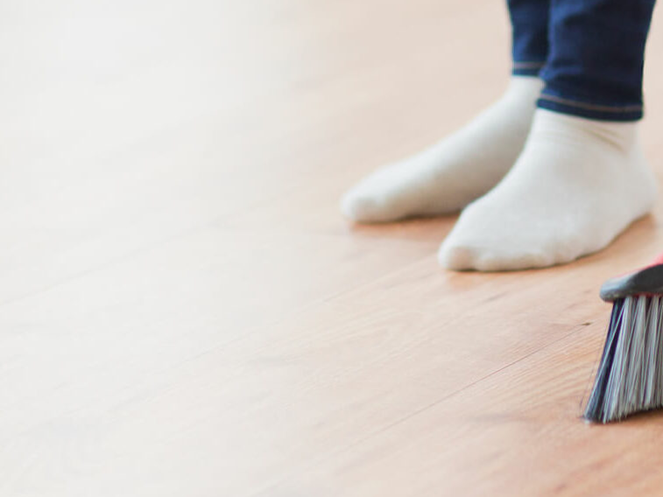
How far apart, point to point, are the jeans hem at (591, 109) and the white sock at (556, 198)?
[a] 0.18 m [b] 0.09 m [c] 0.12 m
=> [b] 0.09 m
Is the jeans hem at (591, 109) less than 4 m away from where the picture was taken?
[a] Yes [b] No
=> [a] Yes
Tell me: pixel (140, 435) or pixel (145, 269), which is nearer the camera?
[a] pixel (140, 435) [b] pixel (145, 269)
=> [a] pixel (140, 435)
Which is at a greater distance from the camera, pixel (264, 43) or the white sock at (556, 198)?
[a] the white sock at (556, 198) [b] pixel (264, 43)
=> [b] pixel (264, 43)
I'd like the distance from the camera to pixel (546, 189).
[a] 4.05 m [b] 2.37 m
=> [b] 2.37 m
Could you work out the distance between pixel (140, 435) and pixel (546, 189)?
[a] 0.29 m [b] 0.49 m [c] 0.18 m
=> [b] 0.49 m
